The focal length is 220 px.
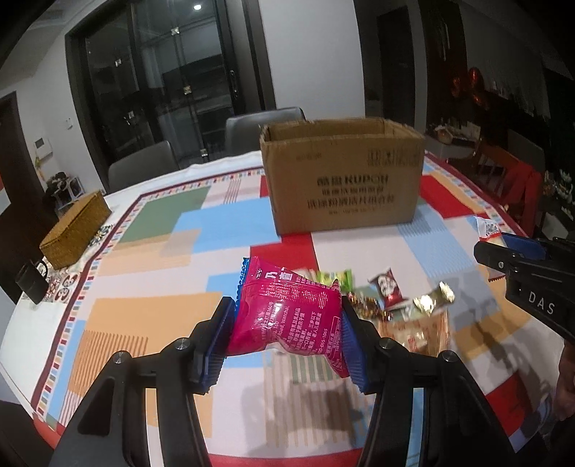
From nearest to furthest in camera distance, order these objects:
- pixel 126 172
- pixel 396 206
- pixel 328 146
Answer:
pixel 328 146 < pixel 396 206 < pixel 126 172

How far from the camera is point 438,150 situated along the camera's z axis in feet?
6.02

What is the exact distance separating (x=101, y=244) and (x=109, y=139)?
1.61 m

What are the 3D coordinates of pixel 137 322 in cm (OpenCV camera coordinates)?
(-21.4, 12.5, 24.7)

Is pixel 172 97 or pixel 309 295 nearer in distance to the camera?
pixel 309 295

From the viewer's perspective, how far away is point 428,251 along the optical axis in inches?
11.30

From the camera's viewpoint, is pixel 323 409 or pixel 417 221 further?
pixel 417 221

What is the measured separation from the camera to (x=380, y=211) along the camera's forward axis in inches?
12.63

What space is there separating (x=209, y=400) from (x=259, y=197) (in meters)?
0.39

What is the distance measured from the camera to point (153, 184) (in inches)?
27.01

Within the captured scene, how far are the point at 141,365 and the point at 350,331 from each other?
0.275ft

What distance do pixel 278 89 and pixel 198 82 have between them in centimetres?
61.2

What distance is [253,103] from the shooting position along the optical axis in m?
1.32

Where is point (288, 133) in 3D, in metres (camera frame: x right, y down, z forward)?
(0.002, -0.183, 0.381)

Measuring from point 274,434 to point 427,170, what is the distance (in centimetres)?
64.2

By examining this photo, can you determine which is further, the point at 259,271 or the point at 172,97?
the point at 172,97

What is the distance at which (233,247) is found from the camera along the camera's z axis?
0.35m

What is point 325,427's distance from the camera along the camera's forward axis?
14.1 centimetres

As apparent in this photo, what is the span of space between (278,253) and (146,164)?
80.6 centimetres

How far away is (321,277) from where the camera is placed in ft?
0.90

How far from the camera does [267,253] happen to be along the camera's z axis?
32.9 centimetres

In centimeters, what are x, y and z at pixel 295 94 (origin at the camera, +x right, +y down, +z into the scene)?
(5.5, -87.7, 121.4)

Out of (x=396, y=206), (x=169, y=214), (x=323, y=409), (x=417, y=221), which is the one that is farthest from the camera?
(x=169, y=214)
